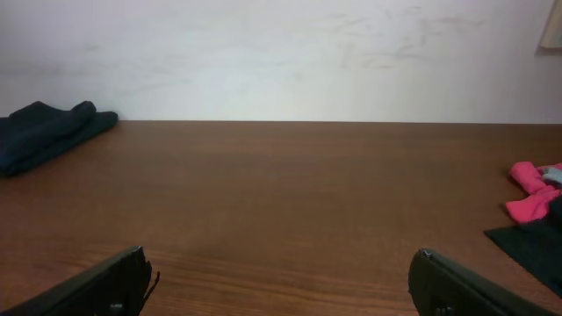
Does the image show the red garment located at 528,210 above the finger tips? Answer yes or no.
Yes.
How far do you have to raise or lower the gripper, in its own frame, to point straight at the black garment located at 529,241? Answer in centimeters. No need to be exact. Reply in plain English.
The gripper's vertical error to the black garment located at 529,241, expressed in its own frame, is 13 centimeters down.
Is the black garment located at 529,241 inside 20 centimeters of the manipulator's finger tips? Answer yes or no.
No
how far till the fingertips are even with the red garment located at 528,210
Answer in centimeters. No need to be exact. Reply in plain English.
Only counting the approach direction, the red garment located at 528,210 is forward of the fingertip plane by 20 centimeters.
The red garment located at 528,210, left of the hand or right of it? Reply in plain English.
With the gripper as reference, the red garment located at 528,210 sits to the right.
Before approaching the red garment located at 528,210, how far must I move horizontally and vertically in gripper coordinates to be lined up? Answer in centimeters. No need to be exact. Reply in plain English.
The alignment correction needed for the red garment located at 528,210 in the gripper frame is 29 centimeters right and 12 centimeters down.
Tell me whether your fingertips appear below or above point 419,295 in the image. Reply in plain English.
In the image, the fingertips are above point 419,295.
